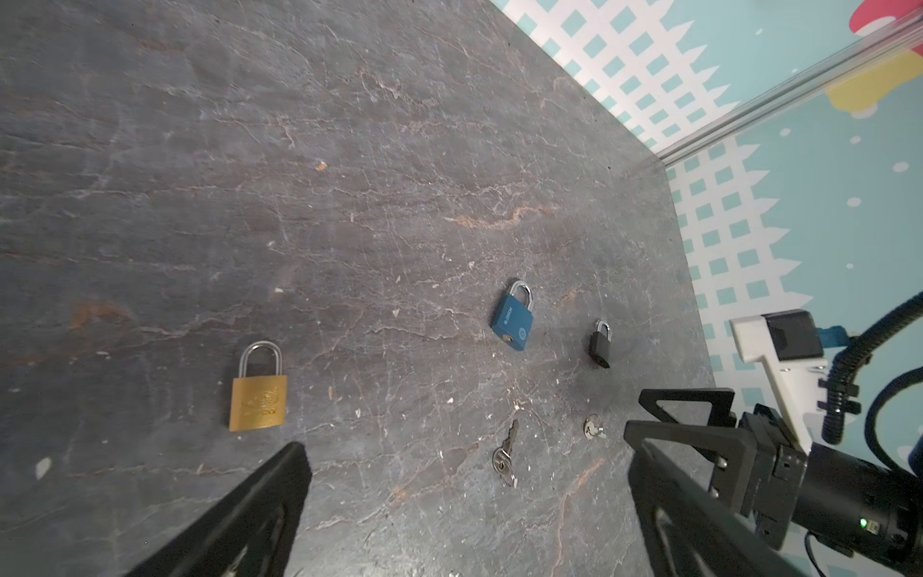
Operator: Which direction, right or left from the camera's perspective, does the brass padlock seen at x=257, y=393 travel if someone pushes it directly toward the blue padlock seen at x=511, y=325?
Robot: right
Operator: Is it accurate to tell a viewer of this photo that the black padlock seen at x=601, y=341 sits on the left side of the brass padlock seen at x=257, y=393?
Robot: no
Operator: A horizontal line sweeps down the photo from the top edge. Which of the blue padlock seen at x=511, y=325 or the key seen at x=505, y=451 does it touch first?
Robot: the blue padlock
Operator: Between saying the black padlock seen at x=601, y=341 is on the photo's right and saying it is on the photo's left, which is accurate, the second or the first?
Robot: the first
